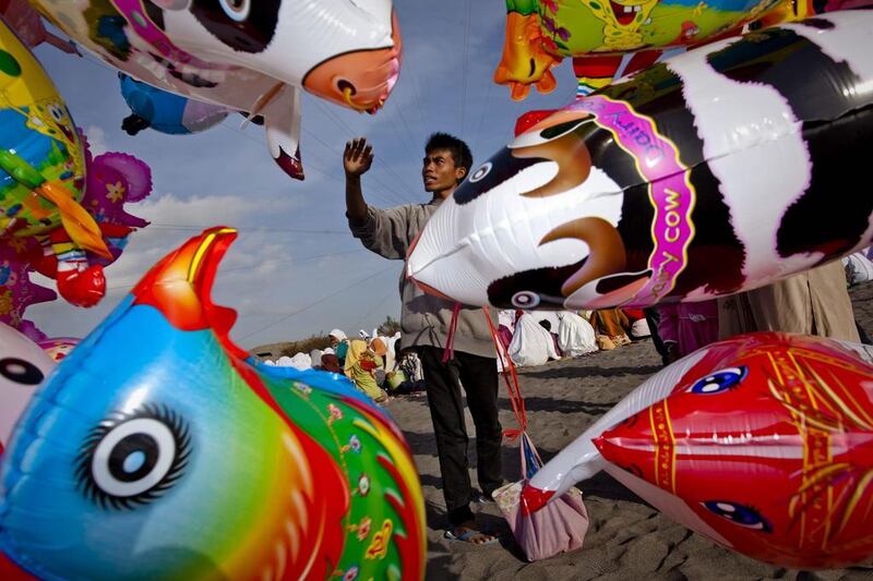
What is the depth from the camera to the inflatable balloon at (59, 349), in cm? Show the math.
Edges: (38, 343), (78, 343)
True size across the view ~ 10.9 cm
Apparent size = 78 - 38 = 40 px
Focal length ~ 530 px
Distance from the camera = focal length * true size / apparent size = 530 * 10.9 / 40 = 144.4 cm
